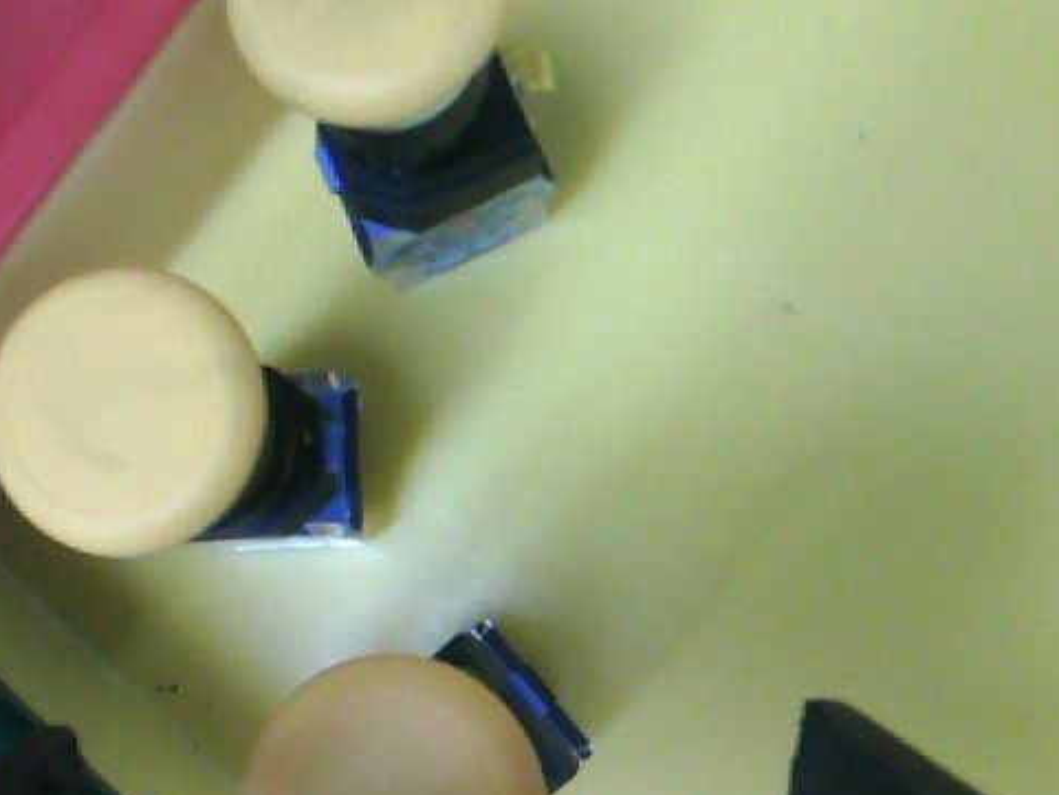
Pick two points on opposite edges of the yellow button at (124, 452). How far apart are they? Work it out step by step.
True size ≈ 3.8 cm
Edges: (124, 271), (124, 556)
Size in the image = 556 − 271 = 285 px
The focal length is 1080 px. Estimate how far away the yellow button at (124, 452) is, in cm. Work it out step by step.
Distance = focal length × true size / size in the image = 1080 × 3.8 / 285 = 14.4 cm
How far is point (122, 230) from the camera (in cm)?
21.1
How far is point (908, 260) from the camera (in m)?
0.20
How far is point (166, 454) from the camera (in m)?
0.14
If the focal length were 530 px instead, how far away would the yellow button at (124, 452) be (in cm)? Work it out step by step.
Distance = focal length × true size / size in the image = 530 × 3.8 / 285 = 7.1 cm
